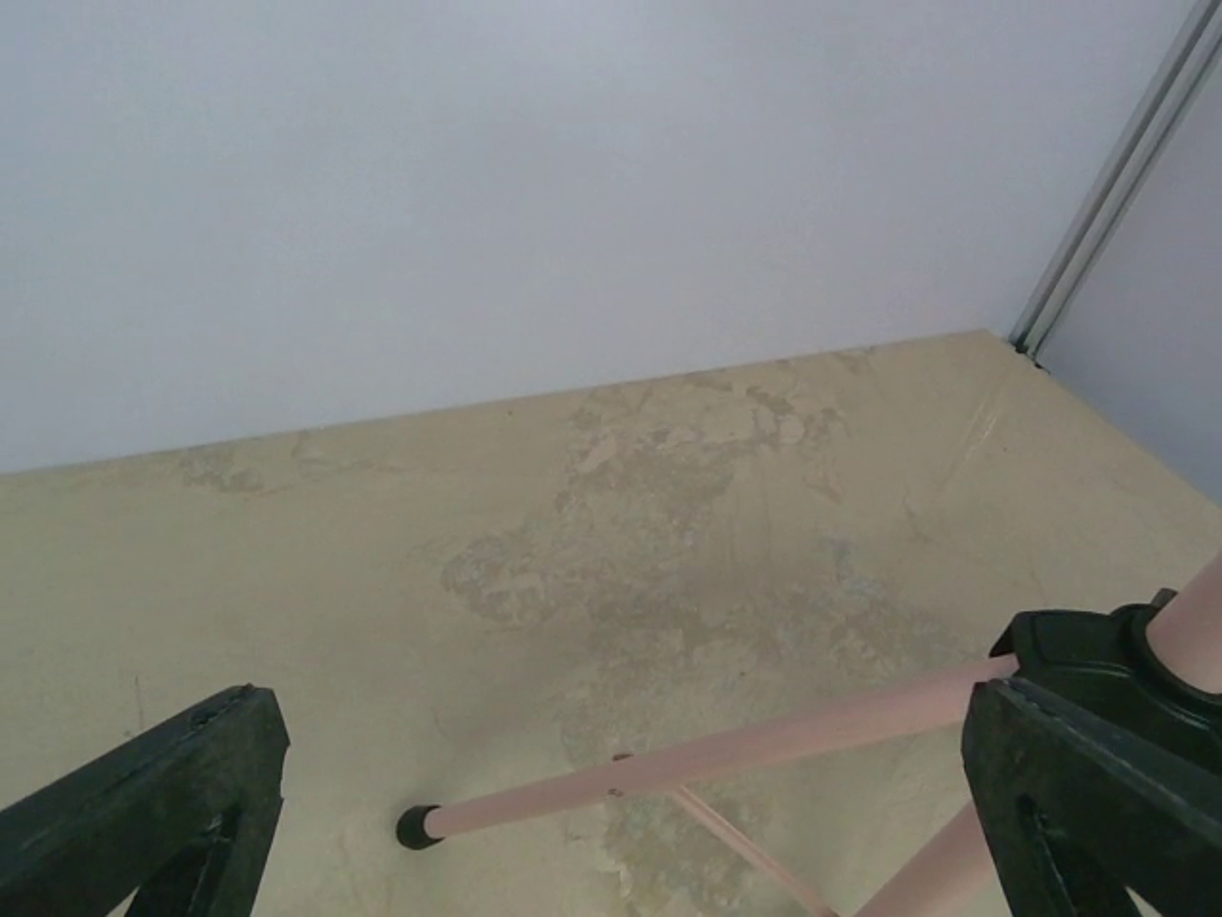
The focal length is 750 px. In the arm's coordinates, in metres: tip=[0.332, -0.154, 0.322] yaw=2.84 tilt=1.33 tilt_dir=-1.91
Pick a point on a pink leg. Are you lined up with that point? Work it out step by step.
Pink leg: at (930, 702)
Going straight down, the gripper lands: below the image
Offset right in the image ≈ 0.089 m
Offset up in the image ≈ 0.054 m
Image right, in the arm's axes = (cos(yaw), sin(yaw)) = (cos(2.84), sin(2.84)) = (-0.955, 0.297)
Image up, in the arm's axes = (-sin(yaw), cos(yaw)) = (-0.297, -0.955)
Move = offset right * image right + offset up * image up = 0.089 * (-0.955, 0.297) + 0.054 * (-0.297, -0.955) = (-0.101, -0.025) m
Goal = tip + move = (0.332, -0.154) + (-0.101, -0.025) = (0.231, -0.179) m
Distance to move = sqrt((-0.101)^2 + (-0.025)^2) = 0.104 m
Lined up (within 0.02 m)? 0.104 >= 0.02, so no
